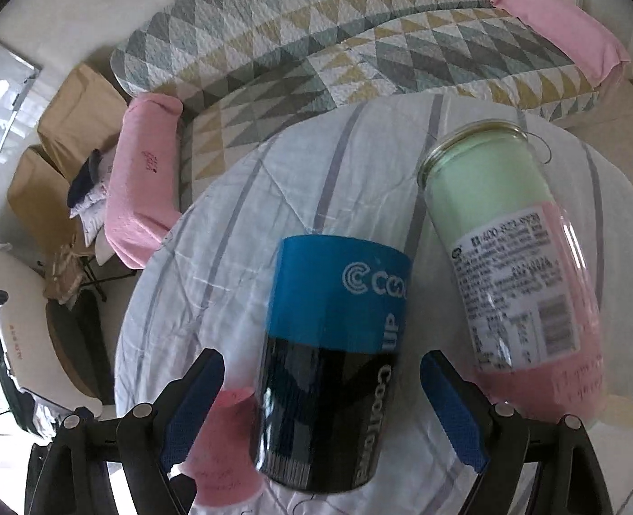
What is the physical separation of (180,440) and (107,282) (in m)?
1.806

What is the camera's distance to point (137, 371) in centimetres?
19.6

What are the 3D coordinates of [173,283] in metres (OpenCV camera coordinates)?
(-0.117, 0.019, 0.205)

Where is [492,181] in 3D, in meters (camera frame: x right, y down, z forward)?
(0.065, -0.029, 0.086)

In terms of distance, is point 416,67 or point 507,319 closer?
point 507,319

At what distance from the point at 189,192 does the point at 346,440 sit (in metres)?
0.777

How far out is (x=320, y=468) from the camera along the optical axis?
8.5cm

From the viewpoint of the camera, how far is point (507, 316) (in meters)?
0.077

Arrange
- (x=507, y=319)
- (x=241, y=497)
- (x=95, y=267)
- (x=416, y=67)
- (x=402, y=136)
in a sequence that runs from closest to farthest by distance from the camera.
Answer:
(x=507, y=319) < (x=241, y=497) < (x=402, y=136) < (x=416, y=67) < (x=95, y=267)

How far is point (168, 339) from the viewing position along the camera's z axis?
19.1 centimetres

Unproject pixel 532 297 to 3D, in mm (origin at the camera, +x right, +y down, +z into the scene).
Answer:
(71, 12, 71)

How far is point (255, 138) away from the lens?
2.308 feet

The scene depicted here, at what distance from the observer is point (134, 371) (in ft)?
0.648

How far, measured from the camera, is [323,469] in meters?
0.085

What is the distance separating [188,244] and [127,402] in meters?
0.166

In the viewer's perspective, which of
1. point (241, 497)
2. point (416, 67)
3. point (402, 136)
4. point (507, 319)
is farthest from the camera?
point (416, 67)

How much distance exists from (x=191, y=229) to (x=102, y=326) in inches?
66.72

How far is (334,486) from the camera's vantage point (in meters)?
0.084

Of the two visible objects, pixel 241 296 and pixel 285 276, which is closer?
pixel 285 276

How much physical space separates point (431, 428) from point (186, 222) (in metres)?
0.235

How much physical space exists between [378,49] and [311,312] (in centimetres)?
89.4

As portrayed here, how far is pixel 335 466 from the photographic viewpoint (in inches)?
3.40
